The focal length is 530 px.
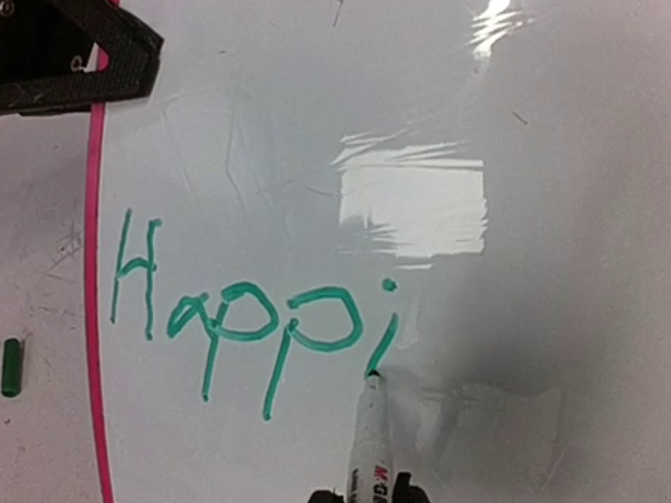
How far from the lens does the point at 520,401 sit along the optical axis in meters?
0.138

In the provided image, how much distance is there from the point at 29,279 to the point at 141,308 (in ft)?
0.875

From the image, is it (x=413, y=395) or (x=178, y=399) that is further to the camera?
(x=178, y=399)

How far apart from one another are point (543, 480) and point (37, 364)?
12.73 inches

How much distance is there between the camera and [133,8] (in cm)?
15.3

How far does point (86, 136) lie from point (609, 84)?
1.709 ft

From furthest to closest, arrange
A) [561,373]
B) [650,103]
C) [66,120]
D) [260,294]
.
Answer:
[66,120]
[260,294]
[561,373]
[650,103]

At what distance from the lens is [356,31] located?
0.132 metres

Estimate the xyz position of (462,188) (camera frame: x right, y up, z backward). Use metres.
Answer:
(0.033, 0.016, -0.132)

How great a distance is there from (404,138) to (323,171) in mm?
24

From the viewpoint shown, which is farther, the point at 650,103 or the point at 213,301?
the point at 213,301

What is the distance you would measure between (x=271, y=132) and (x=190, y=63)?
0.036 meters

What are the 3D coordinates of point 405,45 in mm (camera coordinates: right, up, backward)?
(18, 54, -129)

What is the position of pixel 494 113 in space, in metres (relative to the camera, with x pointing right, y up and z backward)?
(0.040, 0.035, -0.126)

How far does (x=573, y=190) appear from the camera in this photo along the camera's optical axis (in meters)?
0.123

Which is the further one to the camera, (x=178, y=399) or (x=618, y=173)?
(x=178, y=399)

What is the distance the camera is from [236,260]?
158 mm

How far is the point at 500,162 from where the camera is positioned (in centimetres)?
12.8

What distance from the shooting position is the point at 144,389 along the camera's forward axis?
0.592ft

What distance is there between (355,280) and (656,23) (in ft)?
0.350

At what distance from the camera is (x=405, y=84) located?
0.131m

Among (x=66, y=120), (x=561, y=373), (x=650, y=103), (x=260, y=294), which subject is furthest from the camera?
(x=66, y=120)

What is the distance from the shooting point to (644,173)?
0.379 ft
